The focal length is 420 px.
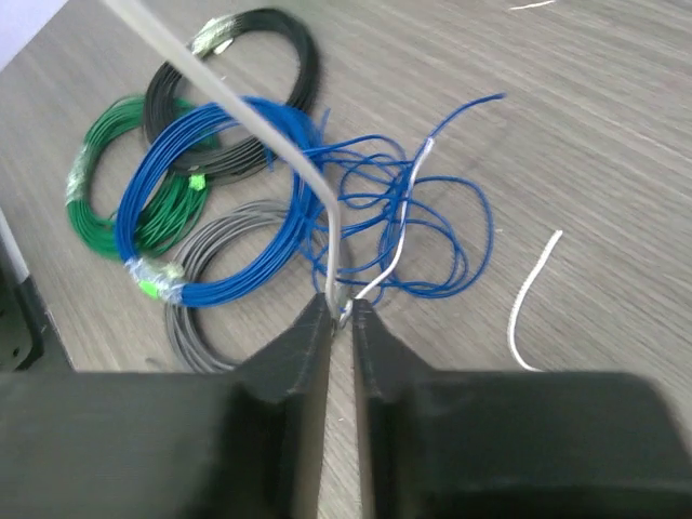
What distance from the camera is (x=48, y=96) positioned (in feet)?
1.317

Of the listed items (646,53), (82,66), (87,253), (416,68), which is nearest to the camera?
(646,53)

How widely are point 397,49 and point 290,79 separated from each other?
0.078 m

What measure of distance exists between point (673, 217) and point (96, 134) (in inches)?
15.17

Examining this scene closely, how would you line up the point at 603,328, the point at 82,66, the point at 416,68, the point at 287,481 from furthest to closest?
the point at 82,66
the point at 416,68
the point at 603,328
the point at 287,481

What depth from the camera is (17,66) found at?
44.0 centimetres

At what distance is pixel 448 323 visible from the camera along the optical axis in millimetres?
211

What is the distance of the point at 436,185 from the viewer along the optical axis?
0.777 ft

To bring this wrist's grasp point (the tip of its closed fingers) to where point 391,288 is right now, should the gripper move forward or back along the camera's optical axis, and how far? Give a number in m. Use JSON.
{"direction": "forward", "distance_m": 0.077}

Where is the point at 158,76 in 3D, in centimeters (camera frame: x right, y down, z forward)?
(-14.6, -14.1, 32.5)

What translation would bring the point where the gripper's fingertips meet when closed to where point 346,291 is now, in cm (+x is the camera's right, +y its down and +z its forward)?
(0.2, -0.1, 7.9)

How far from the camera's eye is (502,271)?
21.0 centimetres

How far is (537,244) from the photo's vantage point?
0.209 m

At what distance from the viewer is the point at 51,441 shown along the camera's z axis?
31mm

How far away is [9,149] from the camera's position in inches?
15.61

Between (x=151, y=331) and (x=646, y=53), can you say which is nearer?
(x=646, y=53)

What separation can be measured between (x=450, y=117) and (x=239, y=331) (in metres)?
0.176

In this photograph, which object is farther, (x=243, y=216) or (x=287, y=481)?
(x=243, y=216)

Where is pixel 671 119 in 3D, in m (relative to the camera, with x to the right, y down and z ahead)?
(0.159, -0.069, 0.206)

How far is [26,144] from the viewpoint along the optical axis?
389 mm

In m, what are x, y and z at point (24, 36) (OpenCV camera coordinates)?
(-0.367, -0.253, 0.476)

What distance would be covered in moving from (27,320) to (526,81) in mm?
371

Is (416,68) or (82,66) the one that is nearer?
(416,68)

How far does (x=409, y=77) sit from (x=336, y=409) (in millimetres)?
203

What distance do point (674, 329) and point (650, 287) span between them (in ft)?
0.065

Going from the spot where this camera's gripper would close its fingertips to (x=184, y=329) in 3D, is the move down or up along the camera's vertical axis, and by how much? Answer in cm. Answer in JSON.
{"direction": "down", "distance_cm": 2.5}

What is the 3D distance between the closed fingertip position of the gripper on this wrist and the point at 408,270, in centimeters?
8.6
